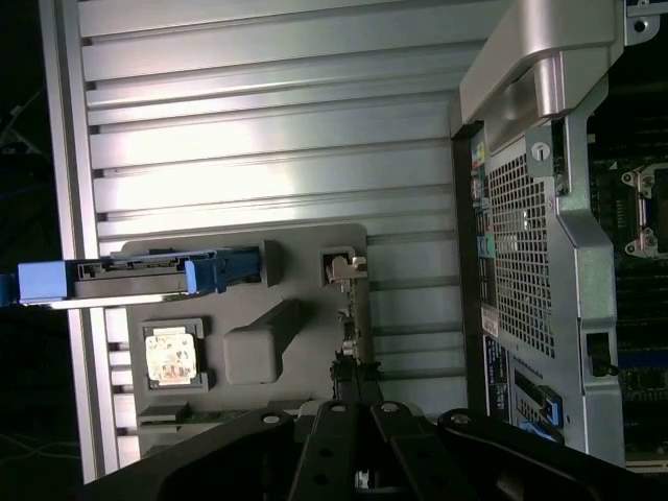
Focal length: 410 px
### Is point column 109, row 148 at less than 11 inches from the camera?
Nope

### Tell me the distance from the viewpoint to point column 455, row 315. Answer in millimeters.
353 millimeters

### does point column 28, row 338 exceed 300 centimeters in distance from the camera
Nope

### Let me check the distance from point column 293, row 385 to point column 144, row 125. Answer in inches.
10.6 inches

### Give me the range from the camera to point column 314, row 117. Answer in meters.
0.355 meters

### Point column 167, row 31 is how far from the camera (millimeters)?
363 millimeters

